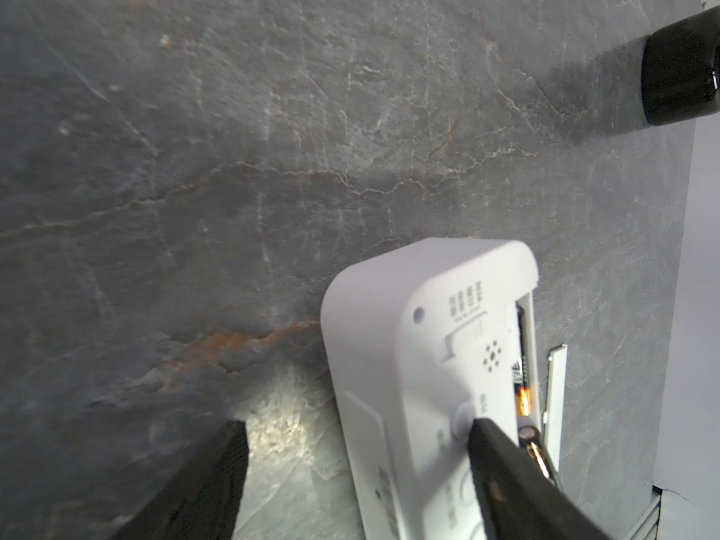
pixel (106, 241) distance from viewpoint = 8 cm.
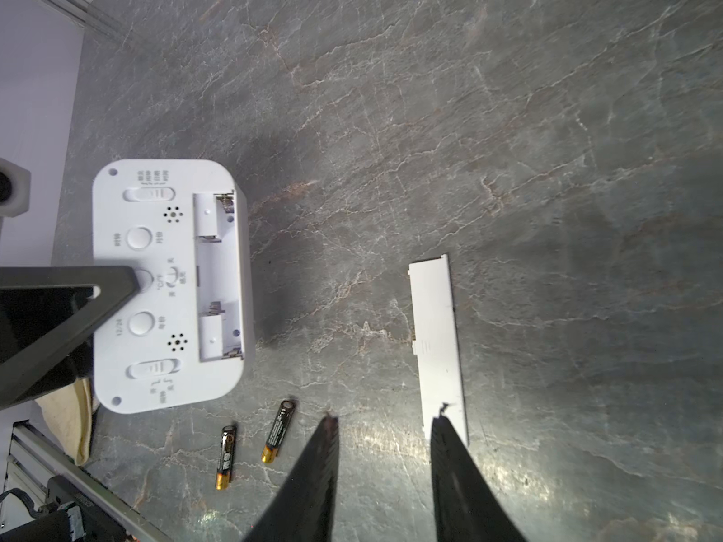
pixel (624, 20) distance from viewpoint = 14 cm.
